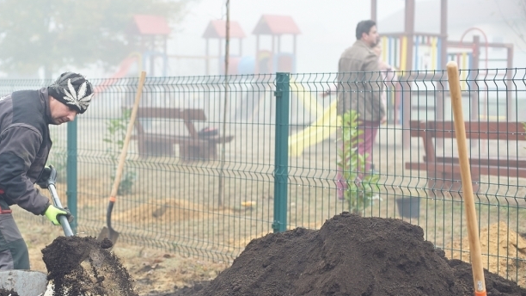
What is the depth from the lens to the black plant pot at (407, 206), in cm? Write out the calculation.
Opposite edges: (396, 202), (419, 202)
Real span across the view ≈ 27.7 cm
Span in the image = 419 − 396 = 23 px
Focal length ≈ 640 px
Depth = focal length × real span ÷ span in the image = 640 × 27.7 ÷ 23 = 770.8 cm
